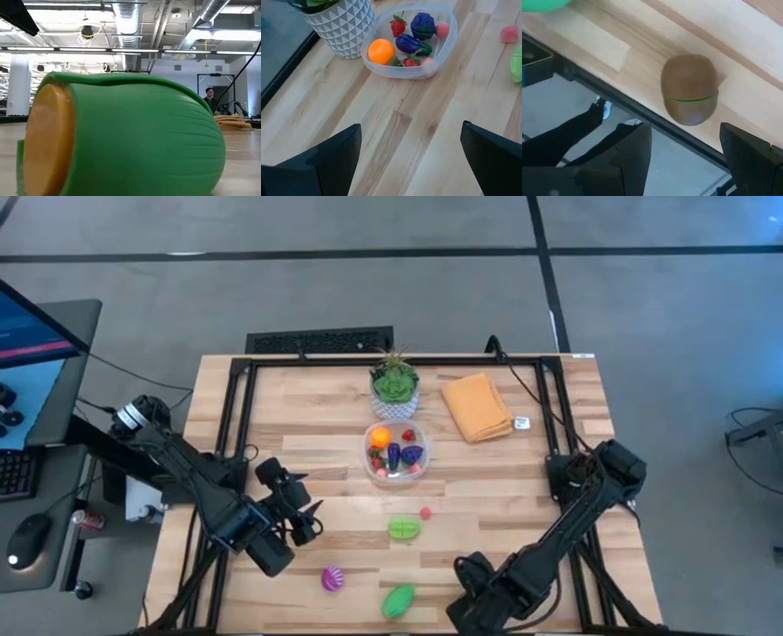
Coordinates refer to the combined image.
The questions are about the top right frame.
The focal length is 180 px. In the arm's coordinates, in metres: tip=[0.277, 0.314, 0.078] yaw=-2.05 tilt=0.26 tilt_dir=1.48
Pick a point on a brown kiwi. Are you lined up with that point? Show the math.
Brown kiwi: at (689, 88)
Where the gripper would land: (694, 100)
Error right in the picture ≈ -0.005 m
Error up in the picture ≈ 0.009 m
Picture right, in the arm's axes = (cos(yaw), sin(yaw)) = (cos(-2.05), sin(-2.05)) = (-0.461, -0.887)
Picture up, in the arm's axes = (-sin(yaw), cos(yaw)) = (0.887, -0.461)
Move = error right × picture right + error up × picture up = -0.005 × (-0.461, -0.887) + 0.009 × (0.887, -0.461) = (0.010, 0.000) m
Goal = tip + move = (0.277, 0.314) + (0.010, 0.000) = (0.287, 0.314) m
Length of the move = √(0.010² + 0.000²) = 0.010 m
Lined up (within 0.02 m)? 0.010 < 0.02, so yes
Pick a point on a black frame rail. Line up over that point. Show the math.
Black frame rail: at (631, 103)
Where the gripper would land: (694, 100)
Error right in the picture ≈ -0.079 m
Error up in the picture ≈ -0.033 m
Picture right, in the arm's axes = (cos(yaw), sin(yaw)) = (cos(-2.05), sin(-2.05)) = (-0.461, -0.887)
Picture up, in the arm's axes = (-sin(yaw), cos(yaw)) = (0.887, -0.461)
Move = error right × picture right + error up × picture up = -0.079 × (-0.461, -0.887) + (-0.033) × (0.887, -0.461) = (0.007, 0.085) m
Goal = tip + move = (0.277, 0.314) + (0.007, 0.085) = (0.284, 0.399) m
Length of the move = √(0.007² + 0.085²) = 0.085 m
Lined up already (within 0.02 m)? 0.085 ≥ 0.02, so no
